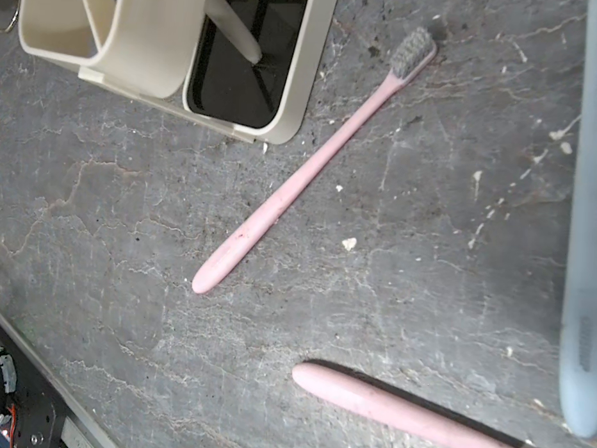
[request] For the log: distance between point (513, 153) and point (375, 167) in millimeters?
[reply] 61
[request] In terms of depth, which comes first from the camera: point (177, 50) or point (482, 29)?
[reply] point (177, 50)
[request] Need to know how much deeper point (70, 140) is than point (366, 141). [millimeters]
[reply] 155
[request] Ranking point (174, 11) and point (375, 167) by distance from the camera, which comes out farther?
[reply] point (375, 167)
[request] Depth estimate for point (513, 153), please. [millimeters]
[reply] 183
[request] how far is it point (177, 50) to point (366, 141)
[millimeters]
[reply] 98
